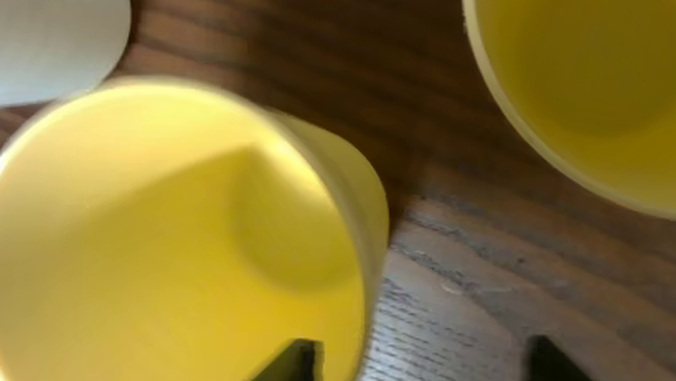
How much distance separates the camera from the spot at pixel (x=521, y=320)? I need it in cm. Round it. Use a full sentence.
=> The camera is separated from the spot at pixel (x=521, y=320) by 17 centimetres.
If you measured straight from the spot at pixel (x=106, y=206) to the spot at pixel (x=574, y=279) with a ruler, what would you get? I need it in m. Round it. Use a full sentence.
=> Measured in 3D, the distance from the spot at pixel (x=106, y=206) to the spot at pixel (x=574, y=279) is 0.13 metres.
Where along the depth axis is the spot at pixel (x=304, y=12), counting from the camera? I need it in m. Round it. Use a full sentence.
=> The range from the camera to the spot at pixel (x=304, y=12) is 0.17 metres.
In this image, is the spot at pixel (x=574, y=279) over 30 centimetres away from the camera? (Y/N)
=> N
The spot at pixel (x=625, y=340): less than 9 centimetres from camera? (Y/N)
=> N
